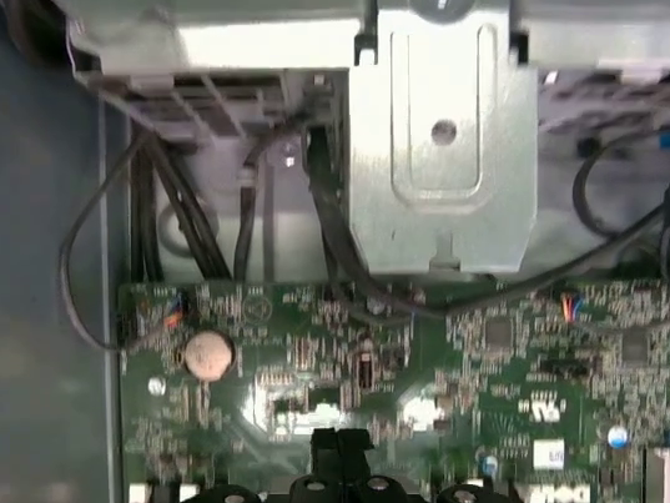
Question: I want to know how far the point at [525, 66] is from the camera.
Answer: 130 millimeters

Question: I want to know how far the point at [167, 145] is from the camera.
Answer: 213 millimeters

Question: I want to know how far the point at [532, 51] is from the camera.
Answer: 131 millimeters

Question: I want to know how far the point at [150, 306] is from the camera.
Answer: 208 millimeters

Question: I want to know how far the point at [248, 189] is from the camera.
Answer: 222 millimeters

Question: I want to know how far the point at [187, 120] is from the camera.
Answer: 182 millimeters

